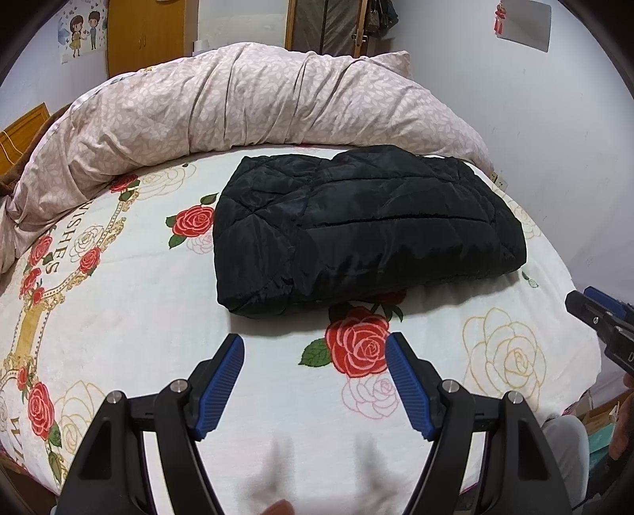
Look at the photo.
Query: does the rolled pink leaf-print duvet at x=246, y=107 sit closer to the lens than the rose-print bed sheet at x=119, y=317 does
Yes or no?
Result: no
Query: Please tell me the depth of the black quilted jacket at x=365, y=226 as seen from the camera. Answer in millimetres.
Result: ~260 mm
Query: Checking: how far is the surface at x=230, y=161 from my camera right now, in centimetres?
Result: ~55.2 cm
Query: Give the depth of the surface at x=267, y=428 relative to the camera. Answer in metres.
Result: ~0.217 m
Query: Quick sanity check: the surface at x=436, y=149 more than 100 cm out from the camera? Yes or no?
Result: no
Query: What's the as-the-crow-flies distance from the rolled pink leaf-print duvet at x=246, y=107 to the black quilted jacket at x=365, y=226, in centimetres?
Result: ~50.6 cm
